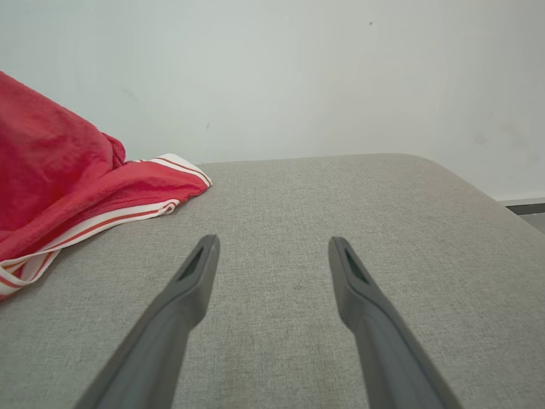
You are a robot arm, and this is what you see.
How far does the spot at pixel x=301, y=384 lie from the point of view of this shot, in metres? Roughly 0.155 metres from the viewpoint.
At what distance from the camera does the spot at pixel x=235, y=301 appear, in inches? Estimated at 7.8 inches.
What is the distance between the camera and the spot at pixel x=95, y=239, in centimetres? 25.5 centimetres or so.
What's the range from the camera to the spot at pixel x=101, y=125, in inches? Around 24.8 inches.
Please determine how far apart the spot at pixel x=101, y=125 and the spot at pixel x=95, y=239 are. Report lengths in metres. The distance is about 0.485 metres.
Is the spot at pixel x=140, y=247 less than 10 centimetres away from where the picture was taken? no
